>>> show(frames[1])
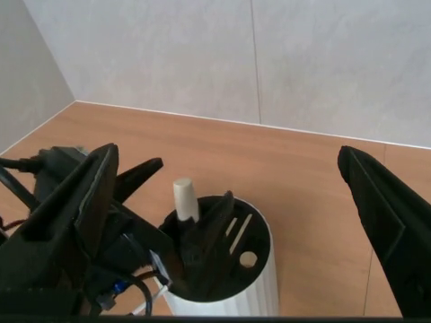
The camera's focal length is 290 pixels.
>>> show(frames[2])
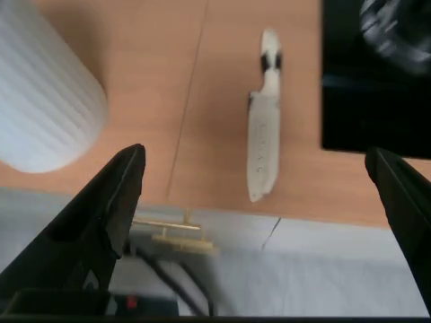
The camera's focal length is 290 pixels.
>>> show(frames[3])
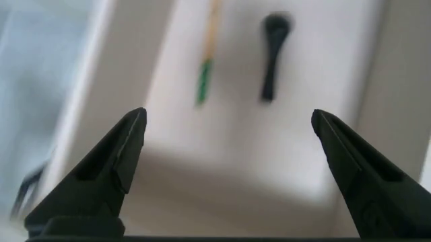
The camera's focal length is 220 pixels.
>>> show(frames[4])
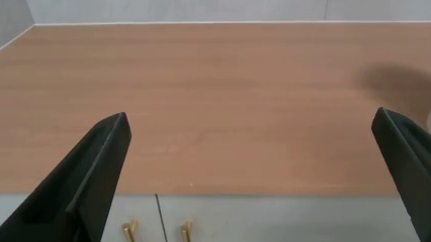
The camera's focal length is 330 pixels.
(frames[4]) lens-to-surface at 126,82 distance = 63.1 centimeters.
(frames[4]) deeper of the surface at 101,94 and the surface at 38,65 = The surface at 38,65.
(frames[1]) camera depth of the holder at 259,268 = 33.9 centimeters.
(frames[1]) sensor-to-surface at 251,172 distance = 69.9 centimeters.
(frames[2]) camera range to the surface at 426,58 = 42.0 centimeters.
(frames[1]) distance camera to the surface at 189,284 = 31.4 centimeters.
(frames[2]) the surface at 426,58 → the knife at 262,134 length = 28.5 centimeters.
